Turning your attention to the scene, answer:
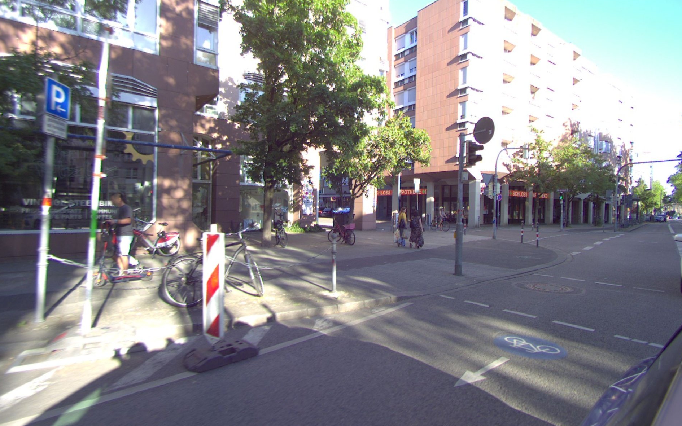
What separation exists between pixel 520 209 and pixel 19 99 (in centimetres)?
4494

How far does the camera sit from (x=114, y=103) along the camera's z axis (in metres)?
4.25

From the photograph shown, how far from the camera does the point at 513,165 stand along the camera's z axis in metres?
34.1

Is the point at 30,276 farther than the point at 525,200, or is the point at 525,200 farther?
the point at 525,200

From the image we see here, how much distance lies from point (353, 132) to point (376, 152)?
566cm

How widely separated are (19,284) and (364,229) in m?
19.1

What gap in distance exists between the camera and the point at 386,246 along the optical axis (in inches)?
583

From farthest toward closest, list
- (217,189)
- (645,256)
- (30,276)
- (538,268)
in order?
(217,189)
(645,256)
(538,268)
(30,276)

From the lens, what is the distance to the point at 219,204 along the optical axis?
1858 centimetres

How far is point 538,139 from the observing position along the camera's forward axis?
3267cm

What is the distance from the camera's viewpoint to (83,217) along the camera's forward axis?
9.76 metres

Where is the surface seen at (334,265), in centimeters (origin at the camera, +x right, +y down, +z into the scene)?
(-18, 135, 965)

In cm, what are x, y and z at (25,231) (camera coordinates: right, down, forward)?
(-809, 46, 903)

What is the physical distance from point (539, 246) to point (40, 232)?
17.2m

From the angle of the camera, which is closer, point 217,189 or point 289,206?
point 217,189

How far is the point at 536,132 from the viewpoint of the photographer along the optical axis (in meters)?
36.4

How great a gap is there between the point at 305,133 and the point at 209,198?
910cm

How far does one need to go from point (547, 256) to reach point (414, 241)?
467cm

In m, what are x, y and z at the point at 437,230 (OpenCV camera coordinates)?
(6.35, 1.10, 23.91)

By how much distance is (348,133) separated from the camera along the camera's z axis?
10.5 m

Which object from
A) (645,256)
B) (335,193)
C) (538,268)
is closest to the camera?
(538,268)

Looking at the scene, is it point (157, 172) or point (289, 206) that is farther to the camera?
point (289, 206)

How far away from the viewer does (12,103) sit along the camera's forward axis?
10.8 meters
